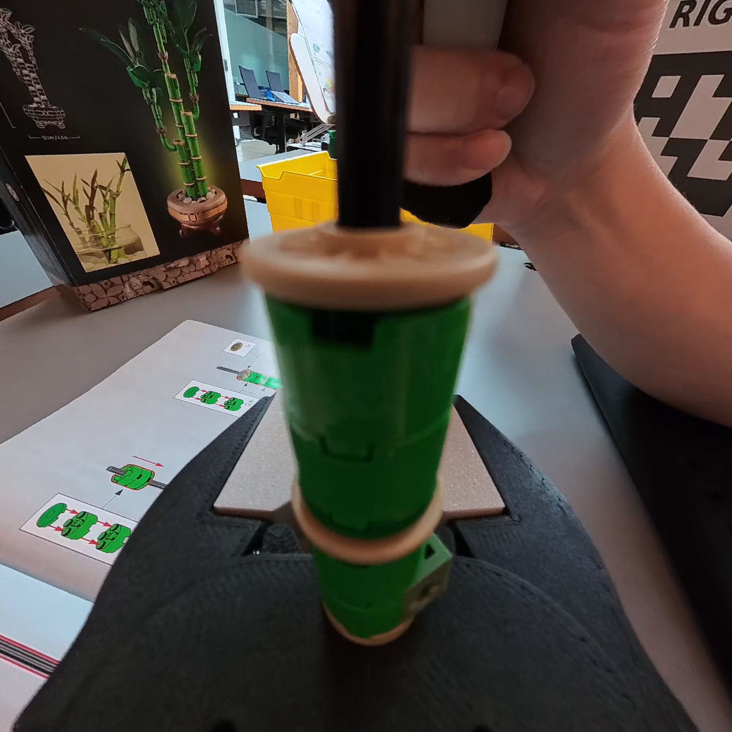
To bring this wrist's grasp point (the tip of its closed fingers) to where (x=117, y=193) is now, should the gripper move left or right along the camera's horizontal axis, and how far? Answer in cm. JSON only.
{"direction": "left", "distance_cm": 21.0}

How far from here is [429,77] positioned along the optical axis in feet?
0.26

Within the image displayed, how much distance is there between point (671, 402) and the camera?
22.3cm

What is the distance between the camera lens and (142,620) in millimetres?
49

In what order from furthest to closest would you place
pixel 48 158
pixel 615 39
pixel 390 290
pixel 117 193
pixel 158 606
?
pixel 117 193 → pixel 48 158 → pixel 615 39 → pixel 158 606 → pixel 390 290

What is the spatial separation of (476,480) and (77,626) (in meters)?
0.16

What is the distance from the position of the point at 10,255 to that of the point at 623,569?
612mm

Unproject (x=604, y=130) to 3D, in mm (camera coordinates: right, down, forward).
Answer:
(79, -78, 102)

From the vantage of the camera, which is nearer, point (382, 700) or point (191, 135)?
point (382, 700)

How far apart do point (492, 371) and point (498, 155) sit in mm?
214

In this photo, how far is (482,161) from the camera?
0.09 meters

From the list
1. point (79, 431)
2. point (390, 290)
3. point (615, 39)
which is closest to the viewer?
point (390, 290)

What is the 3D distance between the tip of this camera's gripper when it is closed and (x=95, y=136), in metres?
0.28

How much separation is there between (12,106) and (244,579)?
12.90 inches

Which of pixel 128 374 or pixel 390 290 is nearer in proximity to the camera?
pixel 390 290

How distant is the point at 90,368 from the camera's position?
229 millimetres

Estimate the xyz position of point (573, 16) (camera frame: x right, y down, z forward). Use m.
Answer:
(0.052, -0.088, 0.077)

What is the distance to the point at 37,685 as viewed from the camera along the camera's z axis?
10.2 cm

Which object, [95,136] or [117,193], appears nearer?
[95,136]

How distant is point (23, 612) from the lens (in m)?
0.12

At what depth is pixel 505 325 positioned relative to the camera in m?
0.35

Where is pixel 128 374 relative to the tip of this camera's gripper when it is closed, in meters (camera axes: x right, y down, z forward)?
(-0.176, 0.021, 0.076)

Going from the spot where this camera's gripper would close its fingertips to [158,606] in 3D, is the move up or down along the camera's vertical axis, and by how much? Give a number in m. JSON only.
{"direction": "down", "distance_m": 0.054}

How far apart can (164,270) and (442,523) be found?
0.36m

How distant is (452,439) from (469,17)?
106 mm

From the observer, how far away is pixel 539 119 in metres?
0.10

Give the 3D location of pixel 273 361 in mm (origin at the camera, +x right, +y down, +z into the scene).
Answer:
(-78, -3, 258)
